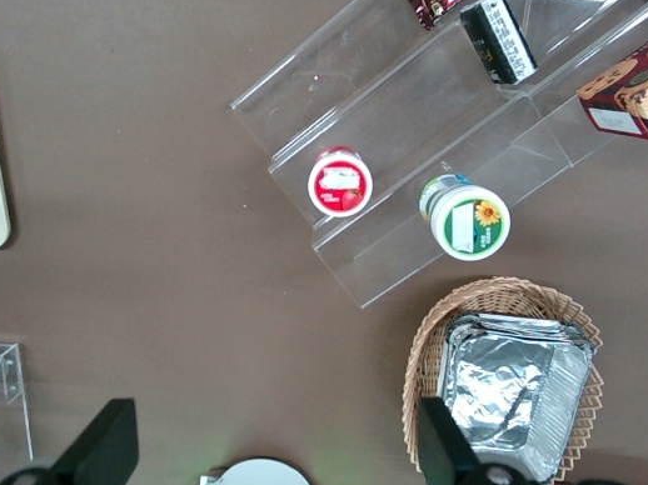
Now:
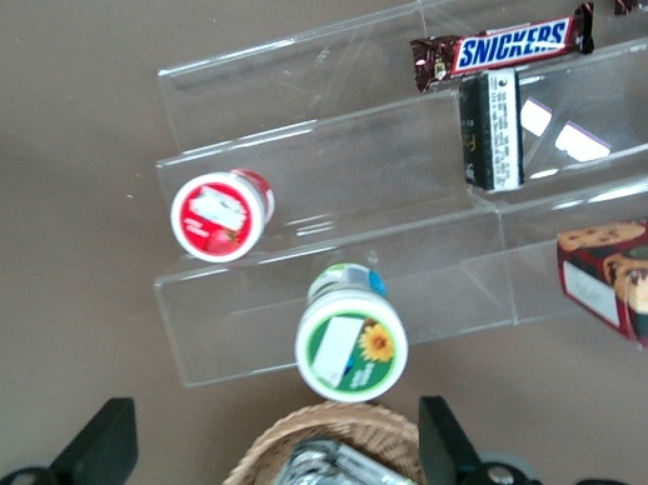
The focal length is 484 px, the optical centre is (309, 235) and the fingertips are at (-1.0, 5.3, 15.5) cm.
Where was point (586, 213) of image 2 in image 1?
[592, 65]
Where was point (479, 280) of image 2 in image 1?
[532, 149]
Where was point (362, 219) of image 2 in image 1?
[429, 143]
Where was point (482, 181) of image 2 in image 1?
[506, 79]
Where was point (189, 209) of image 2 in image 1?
[320, 187]
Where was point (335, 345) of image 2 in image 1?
[462, 226]
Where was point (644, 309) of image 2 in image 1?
out of view
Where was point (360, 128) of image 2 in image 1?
[400, 79]
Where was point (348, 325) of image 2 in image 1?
[464, 210]
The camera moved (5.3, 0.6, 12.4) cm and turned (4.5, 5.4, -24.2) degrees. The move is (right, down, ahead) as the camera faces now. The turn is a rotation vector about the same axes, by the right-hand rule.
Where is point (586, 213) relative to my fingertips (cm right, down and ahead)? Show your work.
In image 1: (592, 65)
Lens distortion: small, but the shift is too small to rely on once the turn is undone
Estimated depth: about 29.9 cm
Right of the camera = (x - centre x) * depth / focal length = (586 - 309) * 29.9 / 484 = 17.1 cm
Down from the camera = (y - centre y) * depth / focal length = (213 - 235) * 29.9 / 484 = -1.4 cm
Offset = (right, down, depth) - fingertips = (17.1, -1.4, 29.9) - (-1.0, 5.3, 15.5) = (18.1, -6.7, 14.4) cm
If I closed now, would that point be between the fingertips? no
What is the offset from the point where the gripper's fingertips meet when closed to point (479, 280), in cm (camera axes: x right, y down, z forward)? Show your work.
In image 1: (532, 149)
Lens distortion: small
Corrected for the turn = (532, 149) rotated by (-4.5, -5.4, 24.2) degrees = (486, 274)
Disparity in x = 486 - 479 = 7 px, too small to triangulate
Estimated depth: about 31.3 cm
Right of the camera = (x - centre x) * depth / focal length = (479 - 309) * 31.3 / 484 = 11.0 cm
Down from the camera = (y - centre y) * depth / focal length = (280 - 235) * 31.3 / 484 = 2.9 cm
Offset = (right, down, depth) - fingertips = (11.0, 2.9, 31.3) - (-1.0, 5.3, 15.5) = (12.0, -2.4, 15.8) cm
If I closed now, would that point be between the fingertips? no
